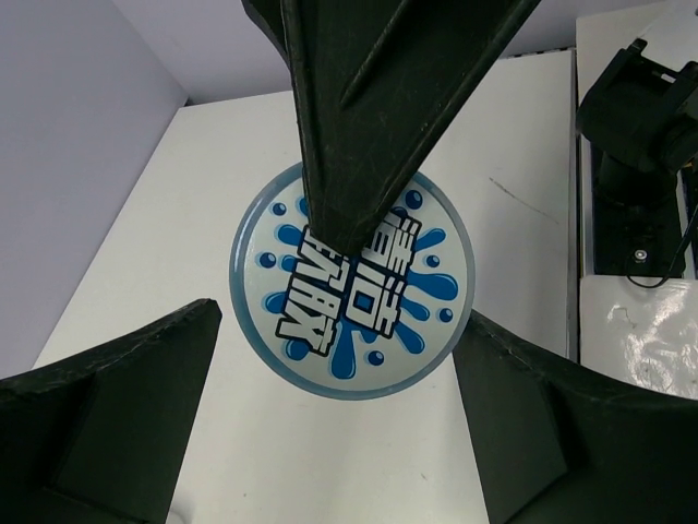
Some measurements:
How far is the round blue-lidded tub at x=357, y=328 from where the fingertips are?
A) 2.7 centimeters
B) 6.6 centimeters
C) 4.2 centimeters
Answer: C) 4.2 centimeters
